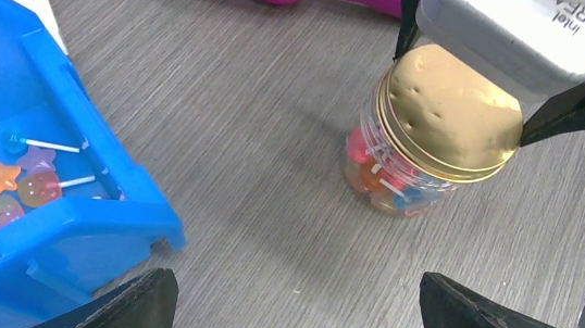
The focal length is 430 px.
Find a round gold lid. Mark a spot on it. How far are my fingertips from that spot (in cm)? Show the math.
Where the fingertips would meet: at (296, 280), depth ≈ 14.9 cm
Round gold lid: at (449, 120), depth ≈ 22.5 cm
Ahead = object depth − fingertip depth = 22.5 − 14.9 = 7.6 cm
Right of the fingertips ≈ 7.9 cm
Down from the fingertips ≈ -7.5 cm
Straight-line distance = √(ahead² + right² + down²) = √(7.6² + 7.9² + (-7.5)²) = 13.3 cm
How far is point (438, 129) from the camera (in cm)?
22.2
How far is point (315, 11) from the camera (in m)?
0.346
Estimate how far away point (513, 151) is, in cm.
23.0
